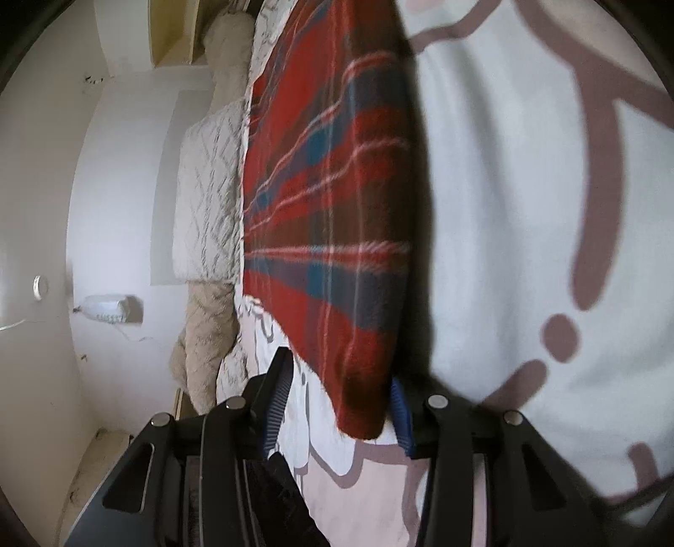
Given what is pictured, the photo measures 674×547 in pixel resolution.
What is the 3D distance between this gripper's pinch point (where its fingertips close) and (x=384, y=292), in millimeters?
50

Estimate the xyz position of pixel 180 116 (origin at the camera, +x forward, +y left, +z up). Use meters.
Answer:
(1.048, 0.881, 0.976)

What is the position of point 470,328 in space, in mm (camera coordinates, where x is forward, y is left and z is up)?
(81, -48, -15)

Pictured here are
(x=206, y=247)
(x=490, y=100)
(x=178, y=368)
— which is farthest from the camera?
(x=178, y=368)

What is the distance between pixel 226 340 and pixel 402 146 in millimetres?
818

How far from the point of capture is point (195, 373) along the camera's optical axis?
736 millimetres

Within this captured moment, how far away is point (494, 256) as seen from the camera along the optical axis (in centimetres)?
7.1

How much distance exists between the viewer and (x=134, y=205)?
1.005m

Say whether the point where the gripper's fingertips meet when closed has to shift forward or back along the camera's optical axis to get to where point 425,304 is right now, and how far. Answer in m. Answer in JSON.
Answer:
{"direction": "back", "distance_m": 0.029}

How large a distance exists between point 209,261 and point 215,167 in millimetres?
311

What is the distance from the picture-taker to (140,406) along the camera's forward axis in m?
1.047

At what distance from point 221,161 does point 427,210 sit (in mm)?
821

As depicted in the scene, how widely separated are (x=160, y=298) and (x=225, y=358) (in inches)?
26.91

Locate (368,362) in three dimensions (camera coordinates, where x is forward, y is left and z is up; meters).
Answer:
(0.101, -0.014, -0.031)

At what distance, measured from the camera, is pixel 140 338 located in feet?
3.482

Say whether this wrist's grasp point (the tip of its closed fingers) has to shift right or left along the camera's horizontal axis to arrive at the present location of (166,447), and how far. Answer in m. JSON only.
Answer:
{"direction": "left", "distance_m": 0.048}

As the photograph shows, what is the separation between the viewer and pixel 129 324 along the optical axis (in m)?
1.031

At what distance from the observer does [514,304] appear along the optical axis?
6.5cm

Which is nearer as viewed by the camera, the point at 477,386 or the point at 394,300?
the point at 477,386

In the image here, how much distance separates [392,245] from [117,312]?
4.383 feet

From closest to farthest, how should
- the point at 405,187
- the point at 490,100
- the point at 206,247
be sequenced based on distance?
the point at 490,100 < the point at 405,187 < the point at 206,247

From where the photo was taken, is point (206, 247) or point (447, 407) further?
point (206, 247)

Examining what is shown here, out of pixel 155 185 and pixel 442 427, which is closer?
pixel 442 427

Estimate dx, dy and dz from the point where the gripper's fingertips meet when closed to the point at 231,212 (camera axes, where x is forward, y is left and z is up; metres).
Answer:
(0.585, 0.310, 0.257)

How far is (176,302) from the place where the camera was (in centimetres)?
115.7

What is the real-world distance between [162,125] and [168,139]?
0.391 feet

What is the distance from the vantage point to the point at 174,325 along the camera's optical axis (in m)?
1.156
